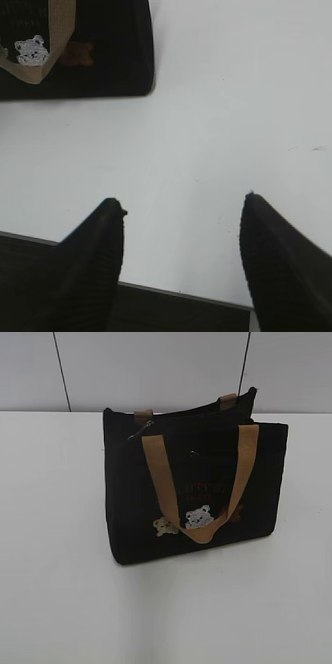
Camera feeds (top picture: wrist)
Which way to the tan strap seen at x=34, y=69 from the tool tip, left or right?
Confirmed: left.
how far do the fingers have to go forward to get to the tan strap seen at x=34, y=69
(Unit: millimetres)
The tan strap seen at x=34, y=69: 296 millimetres.
